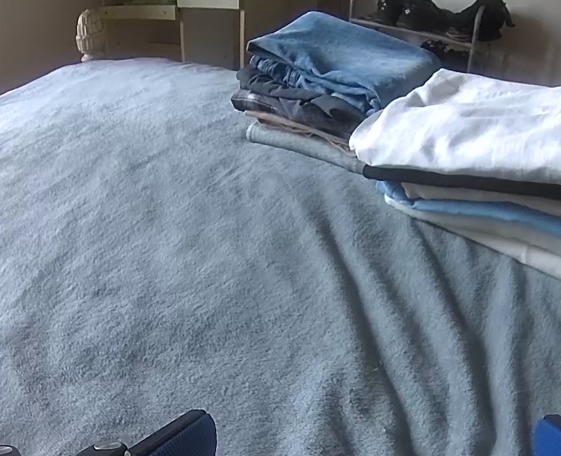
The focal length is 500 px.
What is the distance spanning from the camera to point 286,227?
526 mm

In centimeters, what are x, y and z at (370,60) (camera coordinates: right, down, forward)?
(11.3, -22.9, 63.6)

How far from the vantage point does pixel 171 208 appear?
57.4 centimetres

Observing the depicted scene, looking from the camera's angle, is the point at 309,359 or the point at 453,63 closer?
the point at 309,359

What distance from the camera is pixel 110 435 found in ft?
1.087

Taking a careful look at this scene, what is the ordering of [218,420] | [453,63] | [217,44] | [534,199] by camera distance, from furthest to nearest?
[217,44] > [453,63] > [534,199] > [218,420]

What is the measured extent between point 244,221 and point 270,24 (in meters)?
1.230

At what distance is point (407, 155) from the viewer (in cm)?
45.4

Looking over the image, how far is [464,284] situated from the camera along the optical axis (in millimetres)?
443

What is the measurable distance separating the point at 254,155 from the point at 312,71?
0.137 meters

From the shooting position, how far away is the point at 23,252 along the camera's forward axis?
20.71 inches

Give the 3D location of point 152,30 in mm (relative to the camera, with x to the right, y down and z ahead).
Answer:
(-504, -746, 1729)

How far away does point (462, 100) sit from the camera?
20.62 inches

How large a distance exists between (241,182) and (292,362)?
0.283m

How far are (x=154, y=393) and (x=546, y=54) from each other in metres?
1.534

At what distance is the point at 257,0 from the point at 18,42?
0.912m

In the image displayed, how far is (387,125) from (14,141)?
67.8cm

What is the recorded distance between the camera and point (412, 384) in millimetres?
356

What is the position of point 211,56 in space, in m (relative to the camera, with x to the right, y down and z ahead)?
(-0.252, -0.591, 1.627)

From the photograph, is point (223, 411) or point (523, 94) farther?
point (523, 94)

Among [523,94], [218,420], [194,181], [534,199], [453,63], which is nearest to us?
[218,420]

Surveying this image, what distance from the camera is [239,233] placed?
0.524 metres

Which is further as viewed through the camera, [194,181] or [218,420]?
[194,181]
